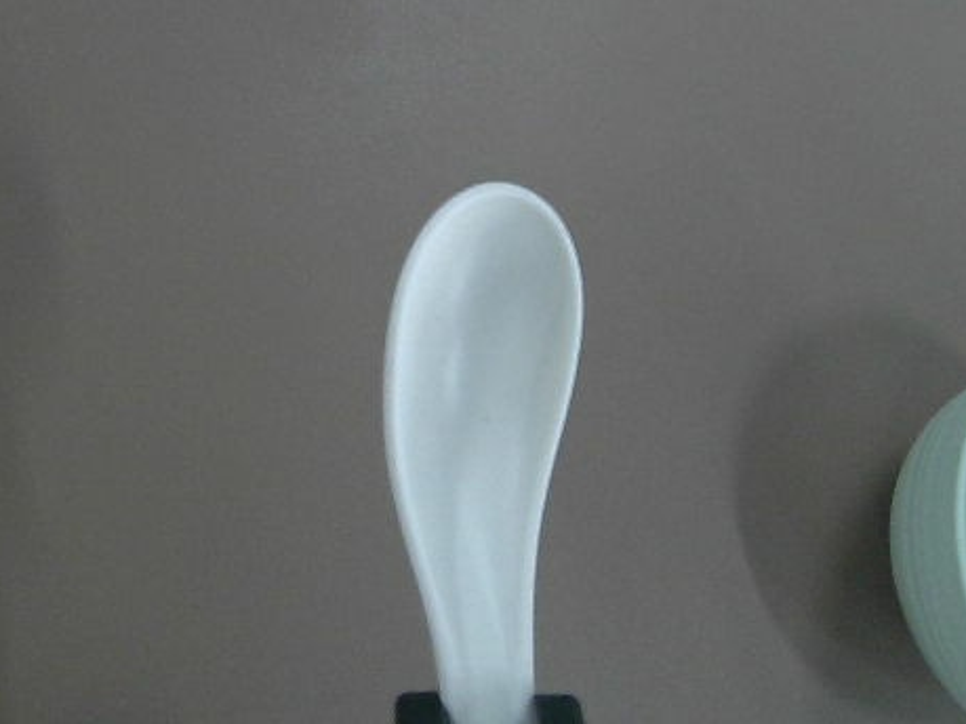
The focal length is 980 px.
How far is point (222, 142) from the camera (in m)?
0.300
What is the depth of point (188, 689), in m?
0.253
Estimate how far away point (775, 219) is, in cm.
36.3
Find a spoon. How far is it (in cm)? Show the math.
Position in the image: (487, 312)
Opposite edges: (385, 441), (552, 462)
Apparent size = √((552 - 385)² + (462 - 441)²) = 168 px
Actual size ≈ 3.0 cm
Depth = focal length · actual size / apparent size = 980 · 3.0 / 168 = 17.5 cm
